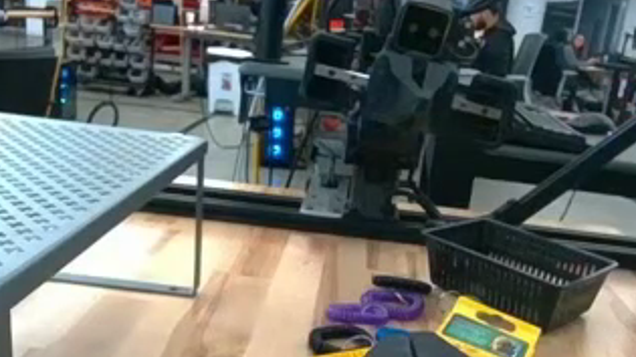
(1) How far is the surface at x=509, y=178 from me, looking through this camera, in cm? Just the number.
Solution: 111.8
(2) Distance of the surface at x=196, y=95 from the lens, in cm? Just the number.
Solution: 426.2
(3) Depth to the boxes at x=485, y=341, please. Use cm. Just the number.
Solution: 47.9
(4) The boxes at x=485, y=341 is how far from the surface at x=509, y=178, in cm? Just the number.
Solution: 68.3
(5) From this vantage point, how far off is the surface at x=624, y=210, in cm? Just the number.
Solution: 98.6
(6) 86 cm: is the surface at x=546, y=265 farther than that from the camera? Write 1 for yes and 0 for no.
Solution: 0
